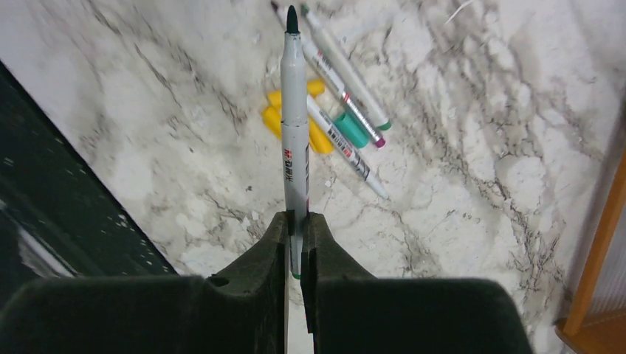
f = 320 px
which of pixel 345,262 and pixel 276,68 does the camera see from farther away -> pixel 276,68
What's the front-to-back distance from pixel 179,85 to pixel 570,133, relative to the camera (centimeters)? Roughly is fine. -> 9 centimeters
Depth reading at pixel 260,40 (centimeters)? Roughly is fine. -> 22 centimeters
